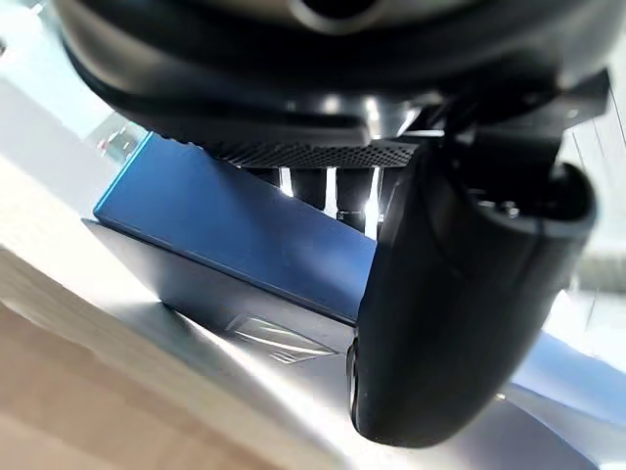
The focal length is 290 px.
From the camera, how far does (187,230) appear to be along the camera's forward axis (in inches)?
3.09

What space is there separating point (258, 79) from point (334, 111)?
12 mm

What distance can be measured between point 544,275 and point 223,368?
142mm

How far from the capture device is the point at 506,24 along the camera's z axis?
3.7 centimetres

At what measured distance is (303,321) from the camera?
90mm

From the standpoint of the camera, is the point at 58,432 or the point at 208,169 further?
the point at 58,432

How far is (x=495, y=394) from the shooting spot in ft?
0.201

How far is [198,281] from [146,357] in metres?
0.075

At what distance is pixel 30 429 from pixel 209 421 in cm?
8.6

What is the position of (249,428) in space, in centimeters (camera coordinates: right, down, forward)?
(-4.3, 10.1, 16.4)

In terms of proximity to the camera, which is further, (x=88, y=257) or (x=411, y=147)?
(x=88, y=257)

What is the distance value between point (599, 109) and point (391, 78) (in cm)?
3.6

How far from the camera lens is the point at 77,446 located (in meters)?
0.153

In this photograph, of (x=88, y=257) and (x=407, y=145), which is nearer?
(x=407, y=145)

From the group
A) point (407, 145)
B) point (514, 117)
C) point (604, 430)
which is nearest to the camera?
point (514, 117)

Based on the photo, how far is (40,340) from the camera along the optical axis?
140 millimetres

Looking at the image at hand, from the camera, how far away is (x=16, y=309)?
0.150 metres

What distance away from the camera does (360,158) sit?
0.253 feet

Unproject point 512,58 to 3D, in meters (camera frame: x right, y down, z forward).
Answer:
(0.025, -0.026, 0.039)

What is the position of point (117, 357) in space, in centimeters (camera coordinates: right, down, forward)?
(-10.0, 5.3, 14.1)

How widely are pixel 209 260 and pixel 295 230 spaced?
26 millimetres

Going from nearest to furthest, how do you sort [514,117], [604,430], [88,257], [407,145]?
1. [514,117]
2. [407,145]
3. [88,257]
4. [604,430]

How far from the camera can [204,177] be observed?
84 mm
